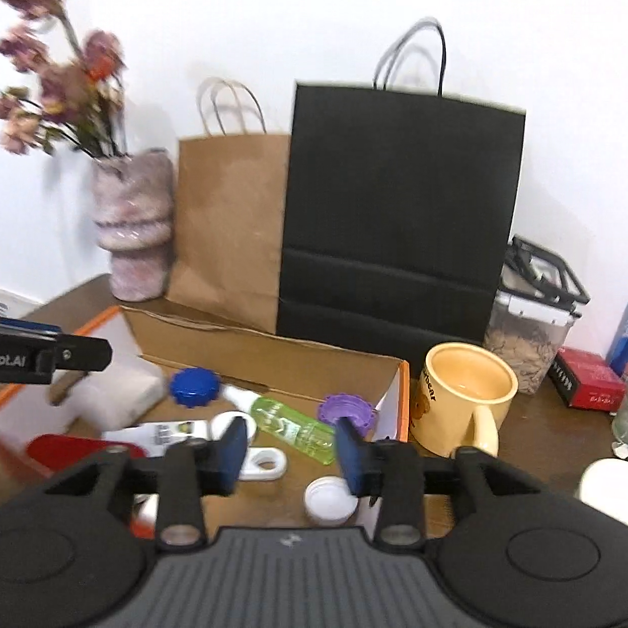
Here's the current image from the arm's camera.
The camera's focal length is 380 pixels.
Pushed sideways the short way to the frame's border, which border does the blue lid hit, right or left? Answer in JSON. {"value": "left"}
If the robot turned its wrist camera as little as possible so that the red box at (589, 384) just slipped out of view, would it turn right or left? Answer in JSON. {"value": "left"}
